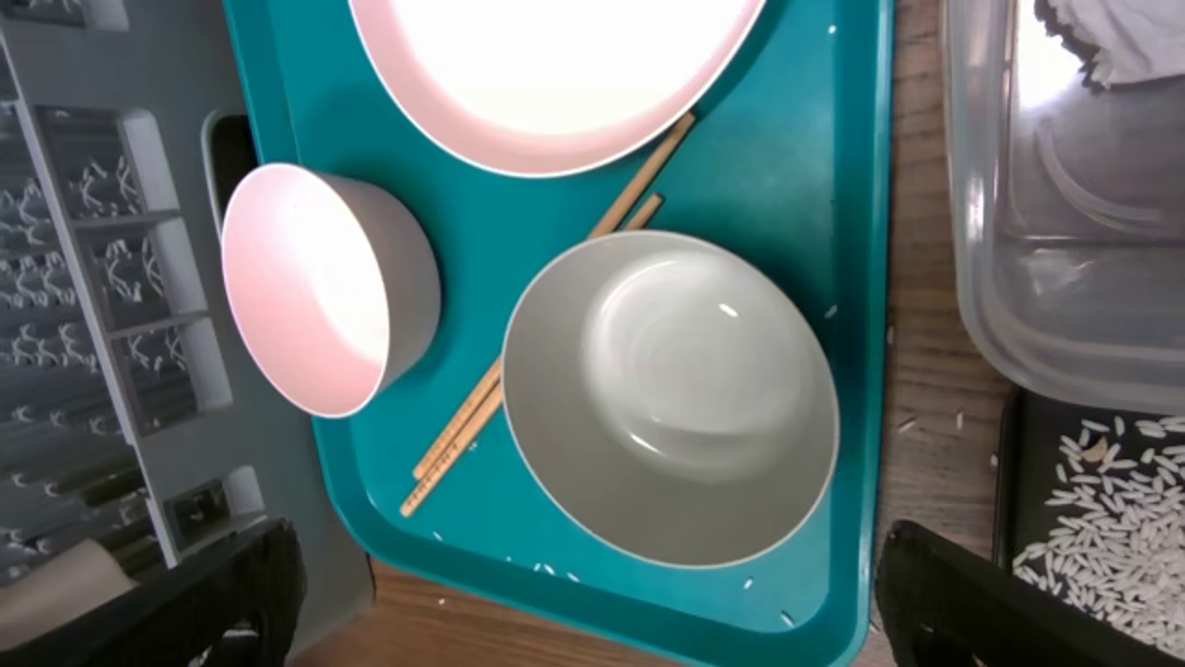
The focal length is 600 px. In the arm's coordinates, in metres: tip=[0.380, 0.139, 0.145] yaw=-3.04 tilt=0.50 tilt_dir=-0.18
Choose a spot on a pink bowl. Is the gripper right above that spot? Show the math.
Pink bowl: at (541, 84)
Spot straight below the gripper: (773, 327)
Offset right in the picture ~ -0.099 m
Offset up in the picture ~ 0.085 m
Picture right, in the arm's axes = (cos(yaw), sin(yaw)) = (cos(-3.04), sin(-3.04)) = (-0.995, -0.101)
Picture up, in the arm's axes = (-sin(yaw), cos(yaw)) = (0.101, -0.995)
Move = offset right * picture right + offset up * picture up = -0.099 * (-0.995, -0.101) + 0.085 * (0.101, -0.995) = (0.107, -0.075) m
Goal = tip + move = (0.380, 0.139) + (0.107, -0.075) = (0.487, 0.064) m
Distance to move = sqrt(0.107**2 + (-0.075)**2) = 0.131 m
Lined up (within 0.02 m)? 0.131 >= 0.02, so no
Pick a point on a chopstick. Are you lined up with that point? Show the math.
Chopstick: at (484, 401)
Spot straight below the gripper: (773, 327)
Offset right in the picture ~ -0.137 m
Offset up in the picture ~ -0.060 m
Picture right, in the arm's axes = (cos(yaw), sin(yaw)) = (cos(-3.04), sin(-3.04)) = (-0.995, -0.101)
Picture up, in the arm's axes = (-sin(yaw), cos(yaw)) = (0.101, -0.995)
Move = offset right * picture right + offset up * picture up = -0.137 * (-0.995, -0.101) + (-0.060) * (0.101, -0.995) = (0.130, 0.074) m
Goal = tip + move = (0.380, 0.139) + (0.130, 0.074) = (0.510, 0.213) m
Distance to move = sqrt(0.130**2 + 0.074**2) = 0.150 m
Lined up (within 0.02 m)? 0.150 >= 0.02, so no
